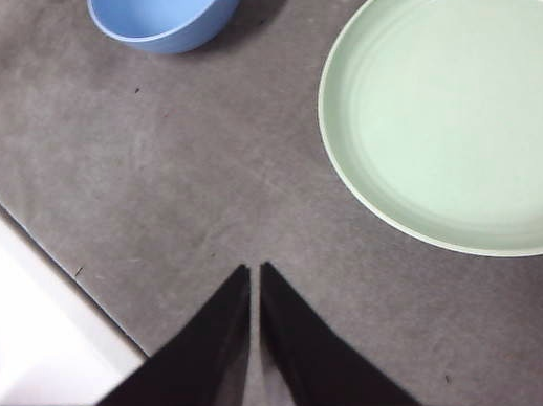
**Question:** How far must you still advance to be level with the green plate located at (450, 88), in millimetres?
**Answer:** approximately 203 millimetres

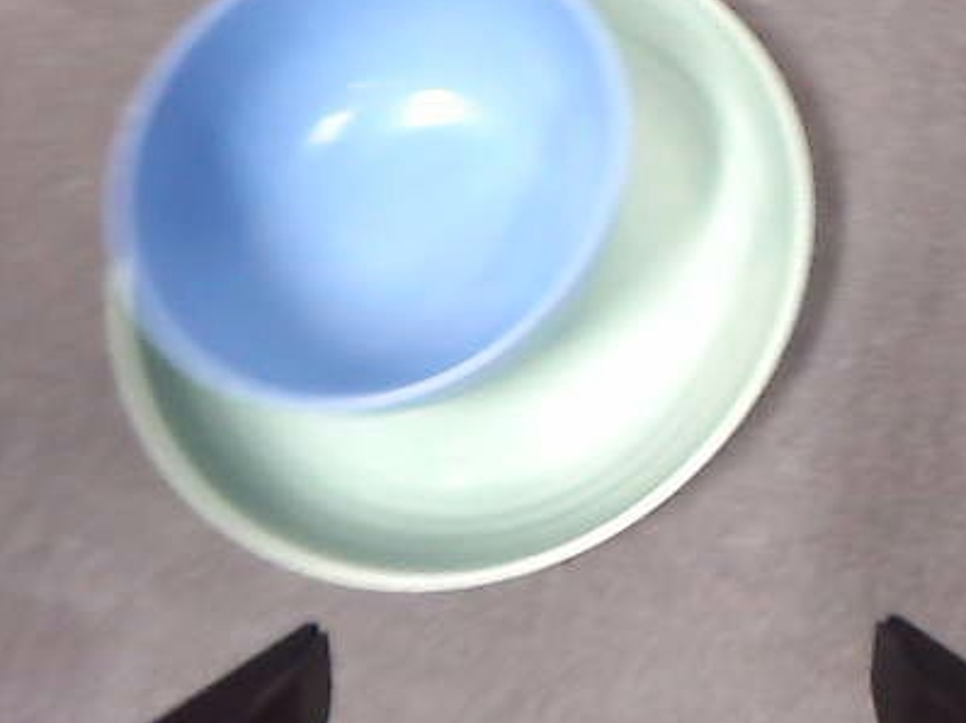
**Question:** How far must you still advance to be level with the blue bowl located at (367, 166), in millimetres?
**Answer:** approximately 248 millimetres

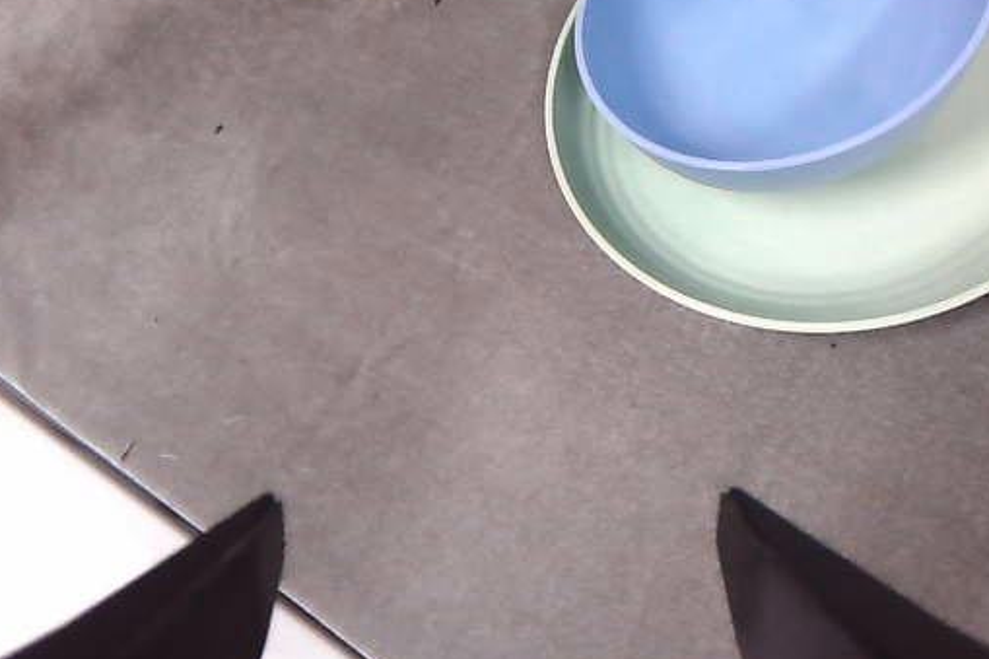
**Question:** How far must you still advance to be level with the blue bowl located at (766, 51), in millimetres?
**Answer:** approximately 263 millimetres

